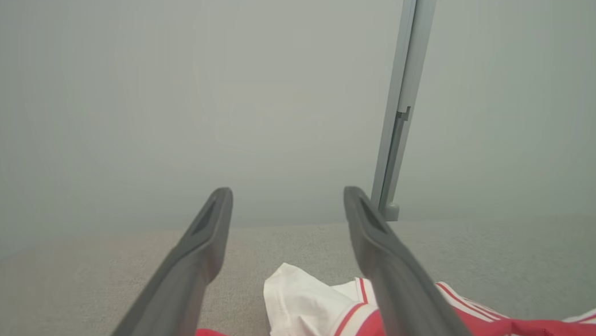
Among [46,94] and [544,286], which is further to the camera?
[46,94]

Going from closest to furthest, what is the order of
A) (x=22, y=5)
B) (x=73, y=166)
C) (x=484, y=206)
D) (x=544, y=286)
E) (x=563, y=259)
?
(x=544, y=286)
(x=563, y=259)
(x=22, y=5)
(x=73, y=166)
(x=484, y=206)

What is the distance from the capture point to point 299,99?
0.62 metres

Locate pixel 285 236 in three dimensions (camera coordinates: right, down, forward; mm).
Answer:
(-18, 100, 401)

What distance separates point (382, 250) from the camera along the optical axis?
0.08 m

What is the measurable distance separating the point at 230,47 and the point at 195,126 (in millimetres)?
176

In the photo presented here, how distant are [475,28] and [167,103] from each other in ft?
2.27

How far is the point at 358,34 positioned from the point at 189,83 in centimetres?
36.4

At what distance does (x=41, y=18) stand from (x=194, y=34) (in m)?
0.27

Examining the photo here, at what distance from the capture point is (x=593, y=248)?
0.40 meters

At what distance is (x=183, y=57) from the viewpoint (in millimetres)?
547

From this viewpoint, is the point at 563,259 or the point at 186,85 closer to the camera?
the point at 563,259

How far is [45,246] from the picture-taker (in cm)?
37.3

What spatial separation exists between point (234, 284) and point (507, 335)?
24.5 cm

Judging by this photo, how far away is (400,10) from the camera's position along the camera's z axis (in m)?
0.59

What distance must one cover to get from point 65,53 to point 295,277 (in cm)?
58.4

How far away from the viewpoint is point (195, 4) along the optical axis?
1.705 ft

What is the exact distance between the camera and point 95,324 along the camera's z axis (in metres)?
0.25

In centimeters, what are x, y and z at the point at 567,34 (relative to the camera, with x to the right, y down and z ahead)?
(65.0, -32.4, 66.3)

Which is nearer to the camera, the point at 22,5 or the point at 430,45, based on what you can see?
the point at 22,5

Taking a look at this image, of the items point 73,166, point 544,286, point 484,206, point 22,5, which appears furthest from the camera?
point 484,206

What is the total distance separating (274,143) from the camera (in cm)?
64.5

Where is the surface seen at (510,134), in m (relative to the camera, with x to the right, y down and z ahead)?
(0.563, -0.088, 0.744)
